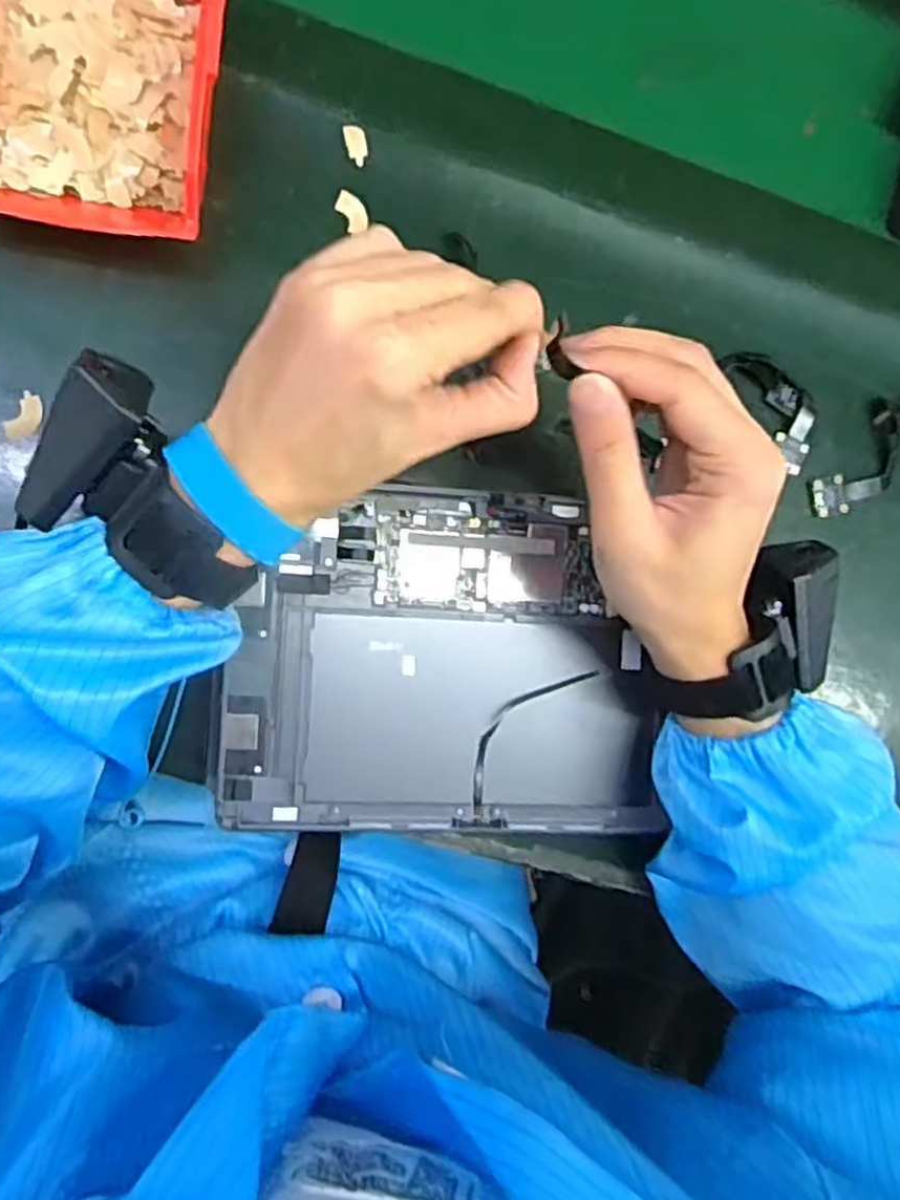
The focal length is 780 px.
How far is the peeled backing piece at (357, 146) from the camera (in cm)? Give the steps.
Edge pixels: (351, 124), (361, 168)
Physical size ≈ 2.3 cm
Size in the image = √((361 - 351)² + (168 - 124)²) = 45 px
Depth = focal length · physical size / size in the image = 780 · 2.3 / 45 = 39.9 cm
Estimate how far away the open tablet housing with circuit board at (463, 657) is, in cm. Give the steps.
Edge pixels: (218, 714), (657, 714)
Physical size ≈ 21.6 cm
Size in the image = 657 - 218 = 439 px
Depth = focal length · physical size / size in the image = 780 · 21.6 / 439 = 38.4 cm
